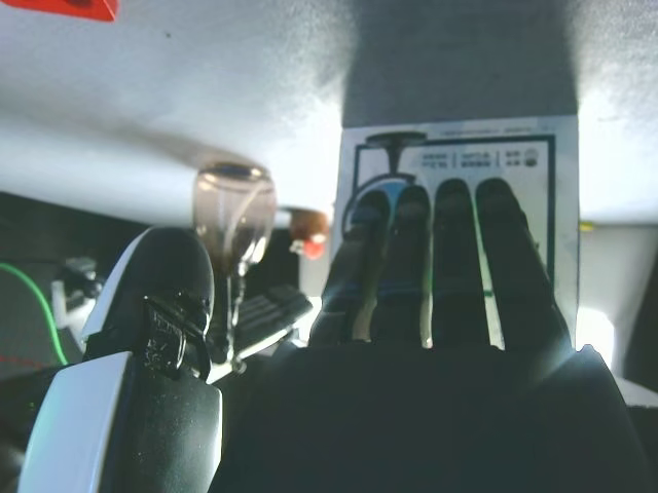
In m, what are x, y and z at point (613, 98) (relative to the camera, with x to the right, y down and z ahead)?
(0.134, -0.080, 0.166)

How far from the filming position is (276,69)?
6.94 inches

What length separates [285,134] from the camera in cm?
24.6

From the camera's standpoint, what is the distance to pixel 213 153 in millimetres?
298

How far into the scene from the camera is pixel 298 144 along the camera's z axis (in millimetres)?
260

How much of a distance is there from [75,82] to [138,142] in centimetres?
8.6

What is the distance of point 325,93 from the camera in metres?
0.192

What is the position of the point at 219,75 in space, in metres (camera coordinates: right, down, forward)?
(-0.073, -0.102, 0.188)

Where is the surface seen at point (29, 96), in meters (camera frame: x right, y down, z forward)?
(-0.230, -0.116, 0.233)

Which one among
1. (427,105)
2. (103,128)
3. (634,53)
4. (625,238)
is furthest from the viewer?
(625,238)

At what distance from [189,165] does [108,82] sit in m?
0.134

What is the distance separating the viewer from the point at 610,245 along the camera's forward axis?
1.304 ft

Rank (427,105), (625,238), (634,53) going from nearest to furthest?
(634,53) < (427,105) < (625,238)

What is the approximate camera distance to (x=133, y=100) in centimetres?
22.4

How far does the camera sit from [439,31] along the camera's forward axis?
140mm

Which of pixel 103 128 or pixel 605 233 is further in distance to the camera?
pixel 605 233

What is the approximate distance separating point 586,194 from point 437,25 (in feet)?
0.773

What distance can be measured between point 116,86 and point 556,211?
274mm

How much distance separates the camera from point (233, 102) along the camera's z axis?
21.3 cm

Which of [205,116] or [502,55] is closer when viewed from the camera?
[502,55]

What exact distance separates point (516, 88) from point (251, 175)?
23.0 cm

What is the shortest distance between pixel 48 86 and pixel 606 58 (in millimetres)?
324
